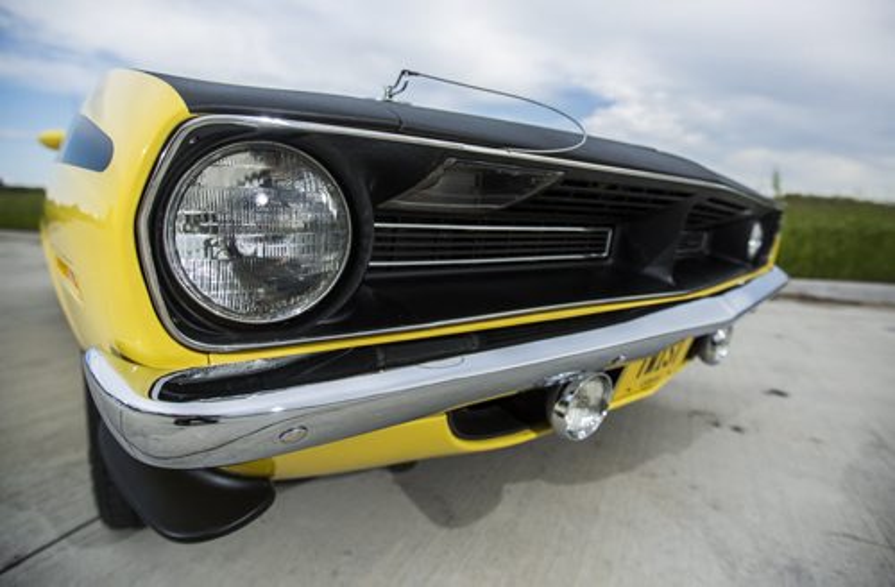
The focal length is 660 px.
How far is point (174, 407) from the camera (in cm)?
58.7
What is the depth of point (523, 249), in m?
1.040
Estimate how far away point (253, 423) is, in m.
0.604
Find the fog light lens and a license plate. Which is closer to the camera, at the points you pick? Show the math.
Fog light lens: pixel (580, 405), depth ≈ 89.5 cm
License plate: pixel (650, 373), depth ≈ 109.3 cm
Depths: 89.5 < 109.3
Answer: fog light lens
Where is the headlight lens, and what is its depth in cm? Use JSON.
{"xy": [256, 231], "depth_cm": 65.3}
